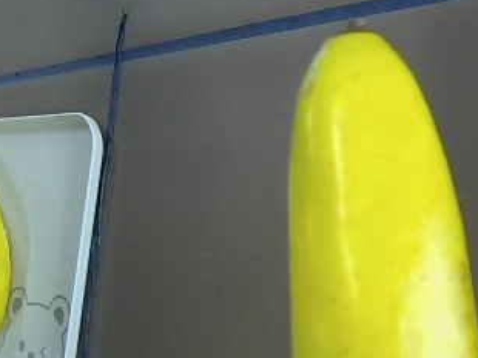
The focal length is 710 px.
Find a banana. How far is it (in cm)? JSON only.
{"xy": [386, 337], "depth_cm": 11.9}
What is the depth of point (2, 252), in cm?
65.2
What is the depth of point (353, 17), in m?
0.457
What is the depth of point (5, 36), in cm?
72.9
